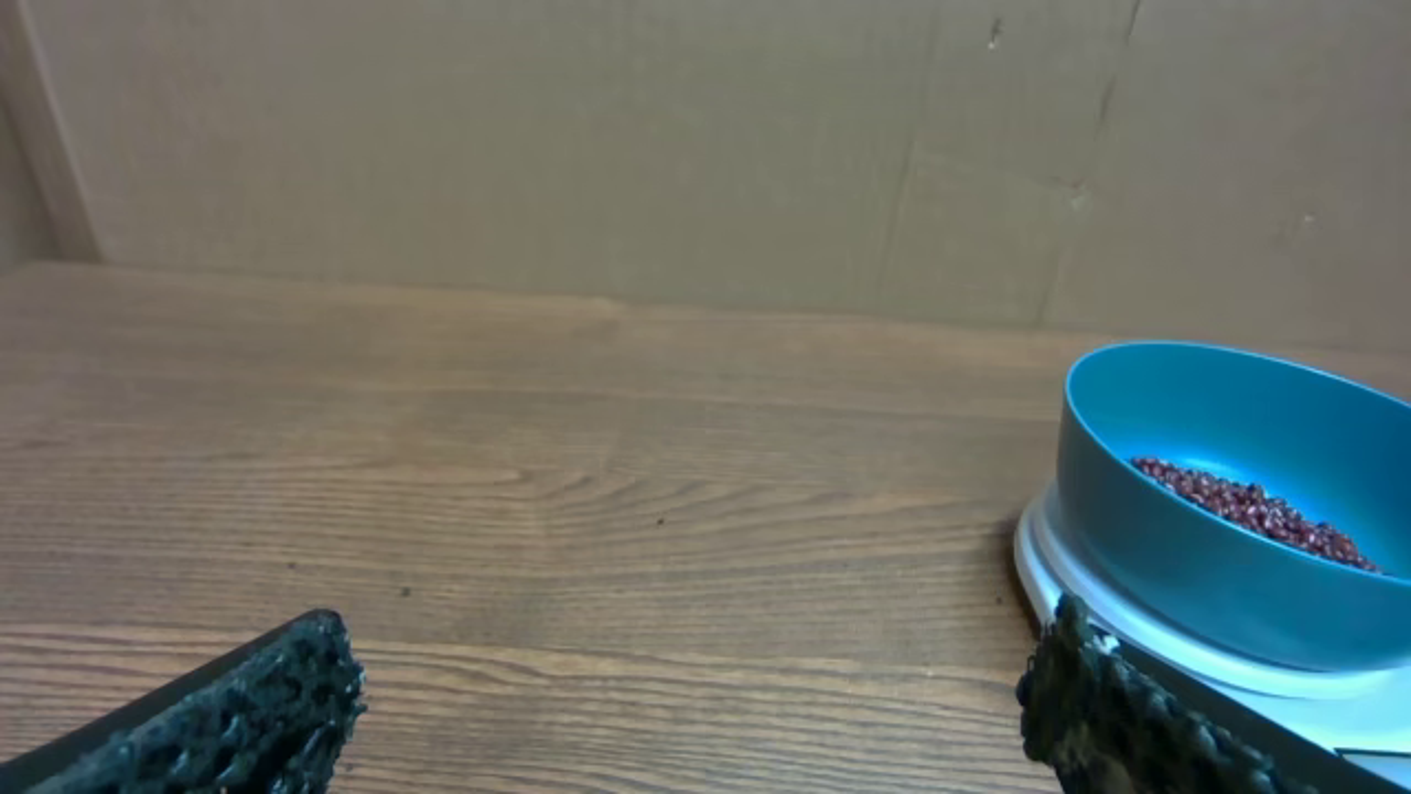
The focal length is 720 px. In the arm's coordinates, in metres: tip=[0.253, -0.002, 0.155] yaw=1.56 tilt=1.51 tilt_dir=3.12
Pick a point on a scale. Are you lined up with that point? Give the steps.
Scale: at (1345, 709)
Spot straight below the gripper: below the picture
Error right in the picture ≈ 0.254 m
Error up in the picture ≈ 0.108 m
Picture right, in the arm's axes = (cos(yaw), sin(yaw)) = (cos(1.56), sin(1.56)) = (0.011, 1.000)
Picture up, in the arm's axes = (-sin(yaw), cos(yaw)) = (-1.000, 0.011)
Move = error right * picture right + error up * picture up = 0.254 * (0.011, 1.000) + 0.108 * (-1.000, 0.011) = (-0.105, 0.255) m
Target = tip + move = (0.253, -0.002) + (-0.105, 0.255) = (0.148, 0.253) m
Length of the move = sqrt((-0.105)^2 + 0.255^2) = 0.276 m
Lined up (within 0.02 m)? 0.276 >= 0.02, so no
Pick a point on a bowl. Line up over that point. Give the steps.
Bowl: at (1231, 411)
Spot straight below the gripper: below the picture
Error right in the picture ≈ 0.272 m
Error up in the picture ≈ 0.240 m
Picture right, in the arm's axes = (cos(yaw), sin(yaw)) = (cos(1.56), sin(1.56)) = (0.011, 1.000)
Picture up, in the arm's axes = (-sin(yaw), cos(yaw)) = (-1.000, 0.011)
Move = error right * picture right + error up * picture up = 0.272 * (0.011, 1.000) + 0.240 * (-1.000, 0.011) = (-0.237, 0.275) m
Target = tip + move = (0.253, -0.002) + (-0.237, 0.275) = (0.016, 0.273) m
Length of the move = sqrt((-0.237)^2 + 0.275^2) = 0.363 m
Lined up before moving (within 0.02 m)? 0.363 >= 0.02, so no
